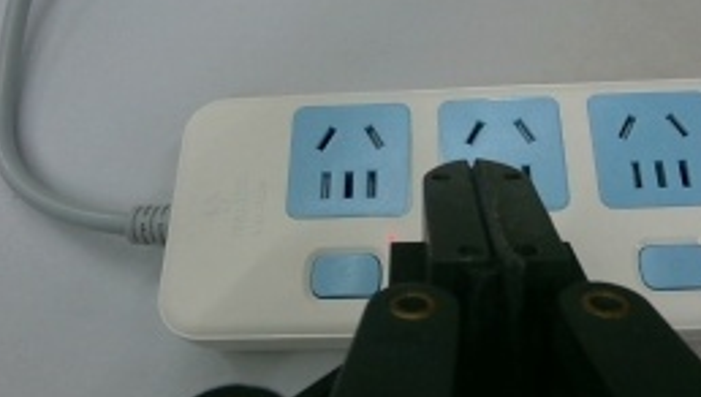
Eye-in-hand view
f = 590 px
Is the spot at (205, 66) farther from the camera than the spot at (338, 235), or is it the other way around? Answer: The spot at (205, 66).
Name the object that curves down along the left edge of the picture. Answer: It is a grey power cord.
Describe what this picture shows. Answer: A black gripper is positioned over a white power strip with light blue sockets and switches, lying on a pale grey surface with its grey cord at the left.
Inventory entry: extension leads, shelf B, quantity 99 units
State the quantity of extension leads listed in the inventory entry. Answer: The entry lists 99 units of extension leads.
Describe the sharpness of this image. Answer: The image is slightly soft, with fine details a little blurred.
